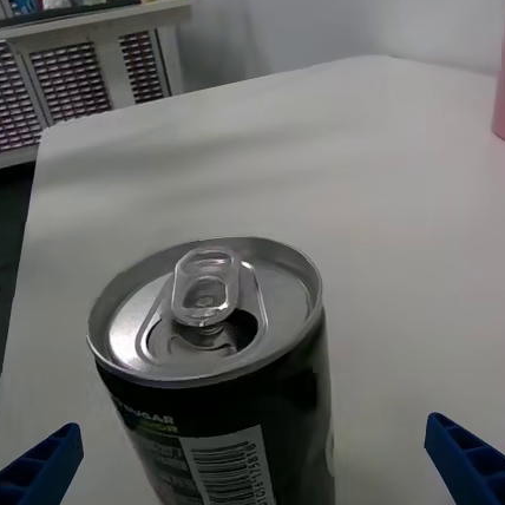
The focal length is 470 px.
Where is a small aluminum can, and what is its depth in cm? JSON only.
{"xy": [223, 380], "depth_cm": 8.5}
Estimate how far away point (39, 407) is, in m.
0.23
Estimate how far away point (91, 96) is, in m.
2.96
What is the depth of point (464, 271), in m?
0.27
